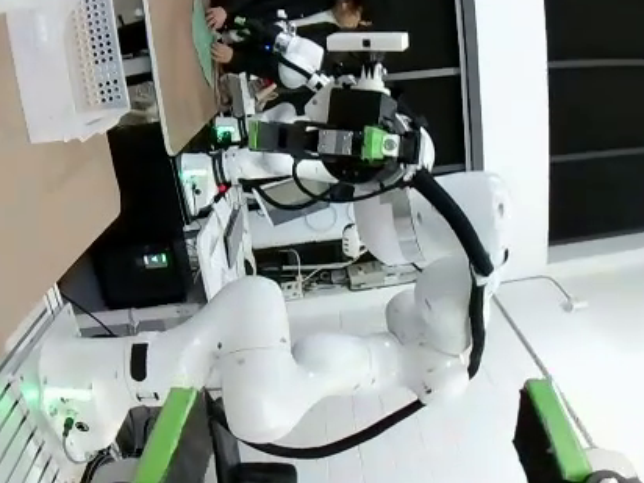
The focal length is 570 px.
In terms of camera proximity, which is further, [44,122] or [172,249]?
[172,249]

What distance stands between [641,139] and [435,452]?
3.738m

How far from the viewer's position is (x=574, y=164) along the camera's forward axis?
16.236ft

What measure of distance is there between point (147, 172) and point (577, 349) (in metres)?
3.288

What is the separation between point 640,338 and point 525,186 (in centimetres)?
168.9

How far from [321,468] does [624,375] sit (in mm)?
2250

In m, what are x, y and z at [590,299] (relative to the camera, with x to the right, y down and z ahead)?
(2.320, 0.508, 4.524)

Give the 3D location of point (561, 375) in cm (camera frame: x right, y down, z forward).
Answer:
(170.7, 97.1, 373.0)

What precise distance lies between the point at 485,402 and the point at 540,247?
2.080 metres

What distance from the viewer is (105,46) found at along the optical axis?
2.501 feet

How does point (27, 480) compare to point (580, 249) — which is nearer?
point (27, 480)

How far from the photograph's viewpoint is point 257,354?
0.754 metres

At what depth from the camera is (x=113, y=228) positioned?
267.4 centimetres

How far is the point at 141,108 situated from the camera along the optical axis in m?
2.899

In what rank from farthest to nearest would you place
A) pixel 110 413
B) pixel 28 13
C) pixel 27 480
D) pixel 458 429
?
1. pixel 458 429
2. pixel 110 413
3. pixel 27 480
4. pixel 28 13

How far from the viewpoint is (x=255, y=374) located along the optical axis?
0.740 metres

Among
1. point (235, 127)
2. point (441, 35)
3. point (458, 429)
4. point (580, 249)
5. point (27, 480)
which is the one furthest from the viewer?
point (580, 249)

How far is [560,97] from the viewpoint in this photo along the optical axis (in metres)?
4.693

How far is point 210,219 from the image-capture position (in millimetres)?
2022

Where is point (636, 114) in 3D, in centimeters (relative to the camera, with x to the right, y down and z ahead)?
(301.1, -122.9, 476.8)

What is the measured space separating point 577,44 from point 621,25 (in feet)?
1.686

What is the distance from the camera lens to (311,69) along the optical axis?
1.907 m

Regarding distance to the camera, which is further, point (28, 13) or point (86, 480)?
point (86, 480)
